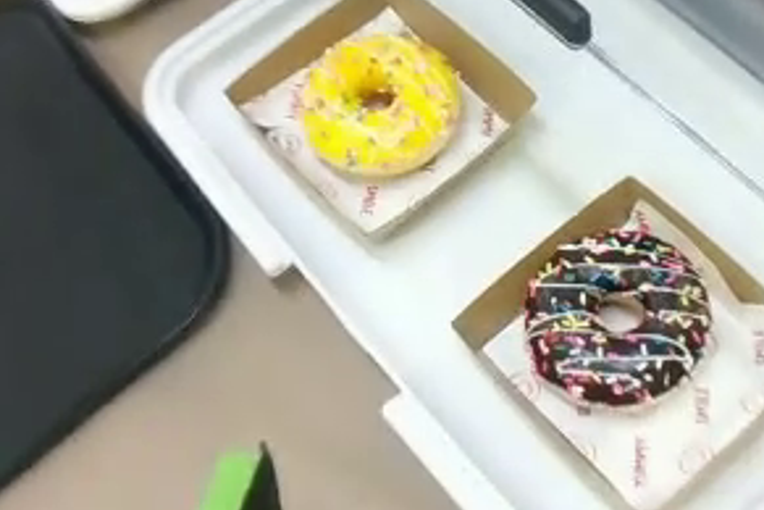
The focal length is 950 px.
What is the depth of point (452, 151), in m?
0.550
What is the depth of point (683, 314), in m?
0.449
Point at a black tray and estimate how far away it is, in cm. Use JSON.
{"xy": [6, 245], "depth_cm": 54.6}
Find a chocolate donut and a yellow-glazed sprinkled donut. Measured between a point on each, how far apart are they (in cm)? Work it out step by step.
Chocolate donut: at (607, 369), depth ≈ 44.1 cm
Yellow-glazed sprinkled donut: at (379, 101), depth ≈ 55.4 cm
Offset in the image plane ≈ 18.2 cm
Depth offset = 55.4 - 44.1 = 11.3 cm
Distance = √(offset in the image plane² + depth offset²) = √(18.2² + 11.3²) = 21.4 cm
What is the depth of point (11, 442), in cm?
48.0
